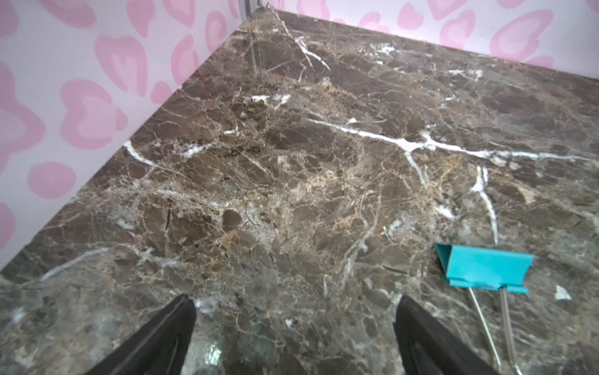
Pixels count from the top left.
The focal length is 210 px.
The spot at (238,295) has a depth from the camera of 14 cm.
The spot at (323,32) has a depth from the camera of 31 cm.
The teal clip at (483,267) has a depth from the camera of 14 cm.
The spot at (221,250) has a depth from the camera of 15 cm.
